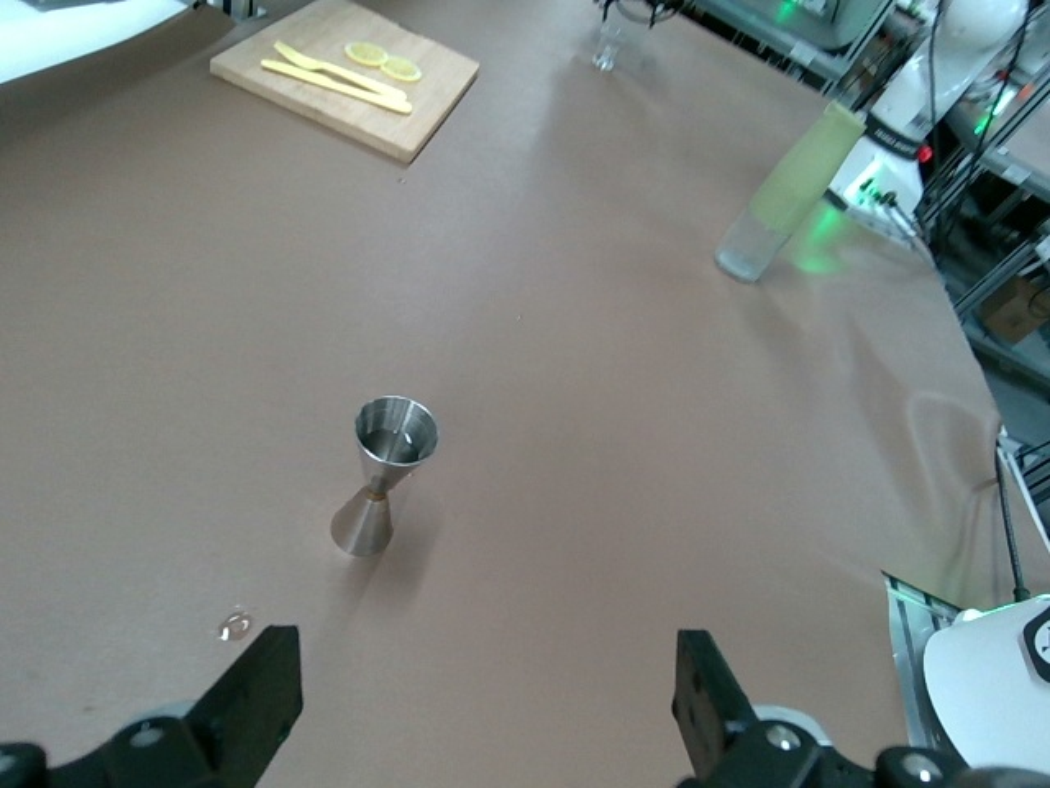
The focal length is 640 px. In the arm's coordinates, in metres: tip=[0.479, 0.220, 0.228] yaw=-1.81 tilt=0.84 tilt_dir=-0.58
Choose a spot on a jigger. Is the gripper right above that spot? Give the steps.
Jigger: at (396, 430)
Where the gripper would land: (360, 785)
Error right in the picture ≈ -0.019 m (measured in the arm's xy plane; from this camera angle, the point appears right of the landing spot)
Error up in the picture ≈ 0.164 m
Picture right, in the arm's axes = (cos(yaw), sin(yaw)) = (cos(-1.81), sin(-1.81)) = (-0.237, -0.972)
Picture up, in the arm's axes = (-sin(yaw), cos(yaw)) = (0.972, -0.237)
Move = error right × picture right + error up × picture up = -0.019 × (-0.237, -0.972) + 0.164 × (0.972, -0.237) = (0.164, -0.020) m
Goal = tip + move = (0.479, 0.220) + (0.164, -0.020) = (0.643, 0.200) m
Length of the move = √(0.164² + (-0.020)²) = 0.165 m
Lined up (within 0.02 m)? 0.165 ≥ 0.02, so no
